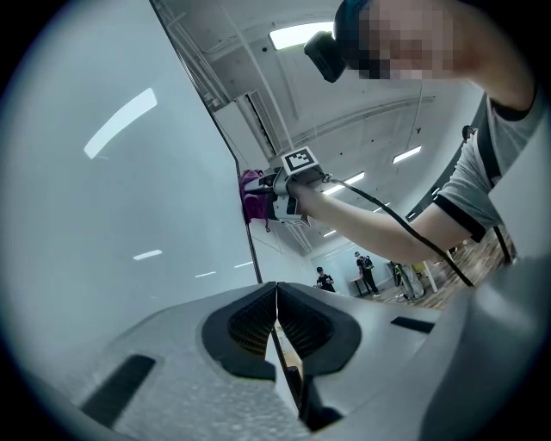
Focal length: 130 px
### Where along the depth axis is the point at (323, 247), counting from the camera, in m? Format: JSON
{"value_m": 4.924}

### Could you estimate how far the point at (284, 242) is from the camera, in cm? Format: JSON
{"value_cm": 347.7}

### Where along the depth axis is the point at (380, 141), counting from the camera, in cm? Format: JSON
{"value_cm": 266.5}

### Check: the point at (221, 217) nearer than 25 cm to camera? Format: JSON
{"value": true}

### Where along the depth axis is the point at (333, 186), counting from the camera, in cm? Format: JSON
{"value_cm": 258.4}

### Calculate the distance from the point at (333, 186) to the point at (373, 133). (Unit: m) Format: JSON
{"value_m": 1.850}

